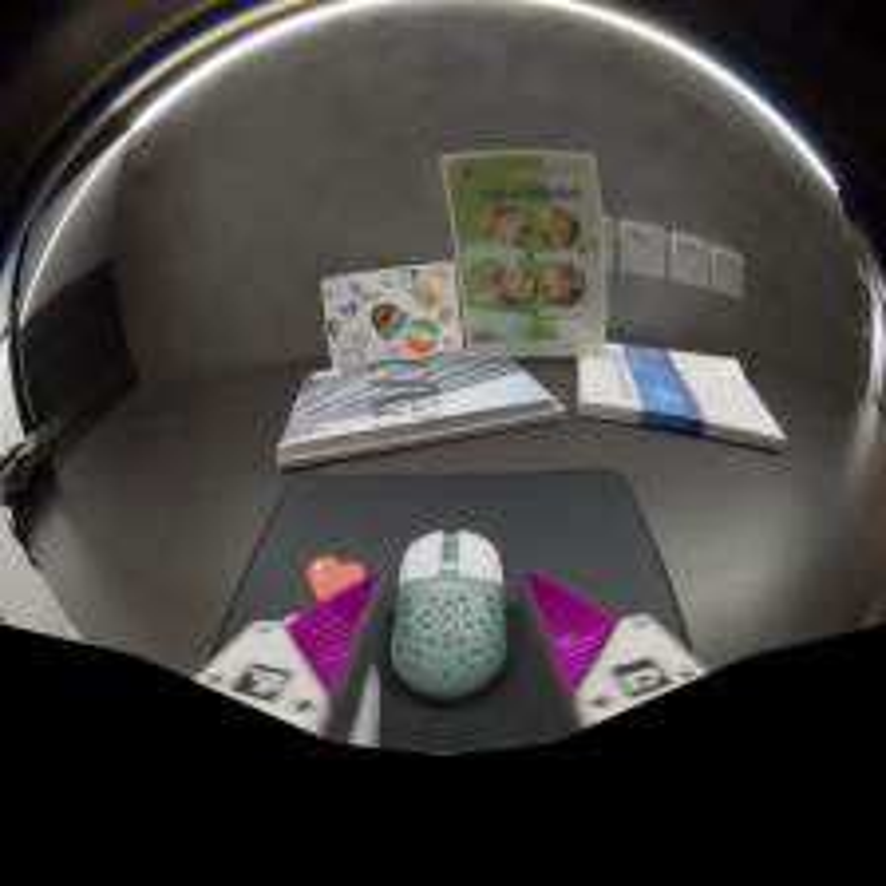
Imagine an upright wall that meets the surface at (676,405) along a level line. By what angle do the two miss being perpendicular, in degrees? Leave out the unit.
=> 3
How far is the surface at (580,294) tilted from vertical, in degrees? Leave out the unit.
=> 2
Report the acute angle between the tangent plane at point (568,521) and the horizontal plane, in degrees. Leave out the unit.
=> 0
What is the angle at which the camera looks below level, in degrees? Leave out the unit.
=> 34
